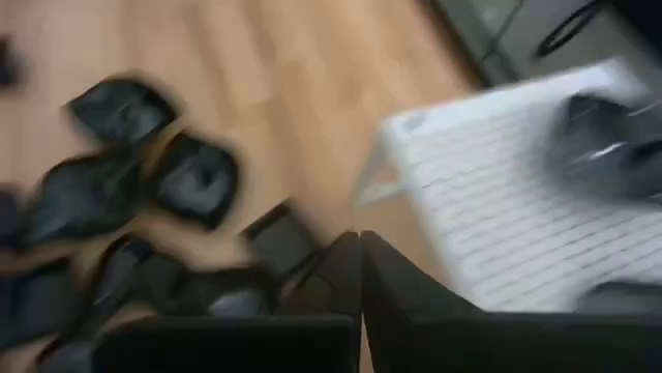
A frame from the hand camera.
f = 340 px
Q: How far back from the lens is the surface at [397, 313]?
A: 6.8 centimeters
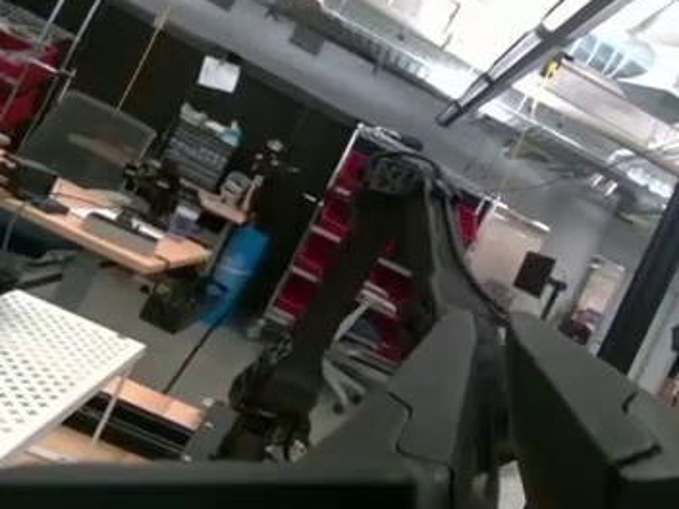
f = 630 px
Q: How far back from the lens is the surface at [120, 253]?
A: 190.7 centimeters
